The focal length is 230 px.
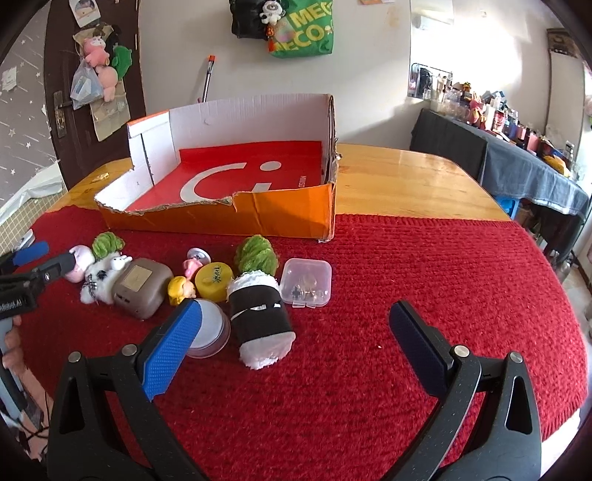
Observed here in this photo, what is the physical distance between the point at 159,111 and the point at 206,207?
5.442ft

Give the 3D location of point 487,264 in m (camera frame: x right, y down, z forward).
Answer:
(0.193, 0.027, 0.166)

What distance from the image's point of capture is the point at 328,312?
145 mm

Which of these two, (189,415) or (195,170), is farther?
(195,170)

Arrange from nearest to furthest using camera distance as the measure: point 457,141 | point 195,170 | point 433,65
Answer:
point 195,170 → point 457,141 → point 433,65

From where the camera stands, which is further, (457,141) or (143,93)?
(143,93)

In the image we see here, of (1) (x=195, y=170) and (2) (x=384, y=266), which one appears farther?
(1) (x=195, y=170)

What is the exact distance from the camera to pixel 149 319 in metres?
0.137

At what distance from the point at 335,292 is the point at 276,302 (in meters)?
0.052

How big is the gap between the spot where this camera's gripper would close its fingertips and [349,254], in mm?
77

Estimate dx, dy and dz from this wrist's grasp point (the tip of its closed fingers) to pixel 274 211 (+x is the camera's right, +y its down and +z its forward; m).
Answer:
(-0.016, -0.056, 0.044)

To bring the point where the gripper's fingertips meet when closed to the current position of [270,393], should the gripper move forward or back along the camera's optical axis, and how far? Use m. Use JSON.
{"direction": "back", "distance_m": 0.026}

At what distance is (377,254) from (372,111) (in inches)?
49.80

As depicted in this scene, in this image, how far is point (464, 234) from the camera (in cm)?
20.3

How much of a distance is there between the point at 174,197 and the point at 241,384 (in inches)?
10.00

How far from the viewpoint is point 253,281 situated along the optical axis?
12.9 cm

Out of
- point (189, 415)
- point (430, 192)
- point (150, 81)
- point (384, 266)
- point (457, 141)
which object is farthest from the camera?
point (150, 81)

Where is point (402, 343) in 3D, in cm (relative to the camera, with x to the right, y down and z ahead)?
(4.8, 4.8, 8.6)

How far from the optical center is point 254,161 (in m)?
0.354

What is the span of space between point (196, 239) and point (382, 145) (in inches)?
53.23

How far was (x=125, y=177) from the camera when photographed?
25.0 cm

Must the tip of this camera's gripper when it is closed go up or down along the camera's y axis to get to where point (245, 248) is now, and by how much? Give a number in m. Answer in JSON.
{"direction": "up", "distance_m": 0.028}

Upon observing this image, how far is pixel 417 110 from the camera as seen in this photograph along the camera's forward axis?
1.065 m

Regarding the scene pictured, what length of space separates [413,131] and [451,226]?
126.2 cm

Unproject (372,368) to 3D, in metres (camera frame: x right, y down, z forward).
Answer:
(0.046, 0.077, 0.112)

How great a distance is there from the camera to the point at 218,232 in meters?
0.207

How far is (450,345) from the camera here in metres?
0.062
